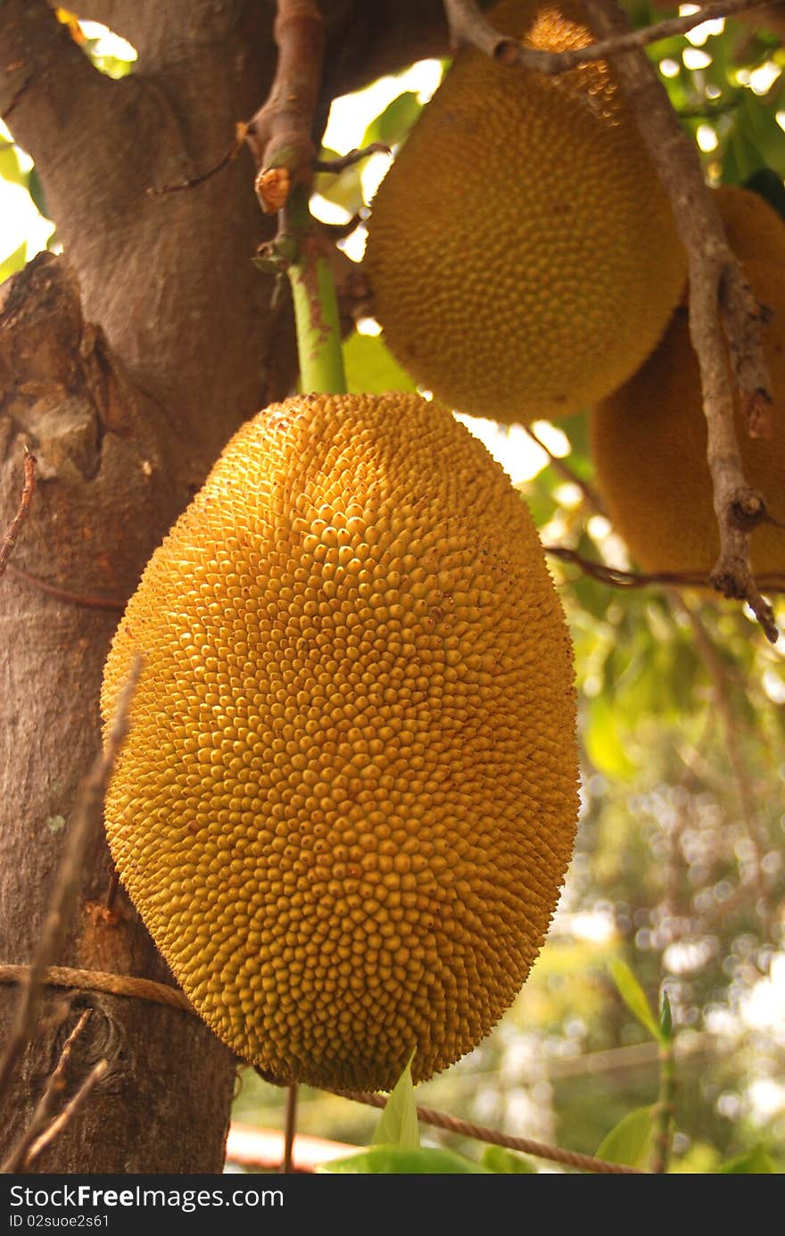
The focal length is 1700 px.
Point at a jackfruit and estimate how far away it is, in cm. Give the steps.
Location: (349, 741)
Opposite edges: (343, 1082), (354, 400)
Size in the image = √((354 − 343)² + (1082 − 400)²) = 682 px
Physical size ≈ 36.4 cm
Depth = focal length × physical size / size in the image = 1700 × 36.4 / 682 = 90.7 cm
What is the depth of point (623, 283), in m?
1.175
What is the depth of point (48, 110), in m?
1.236
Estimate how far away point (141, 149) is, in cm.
123.4
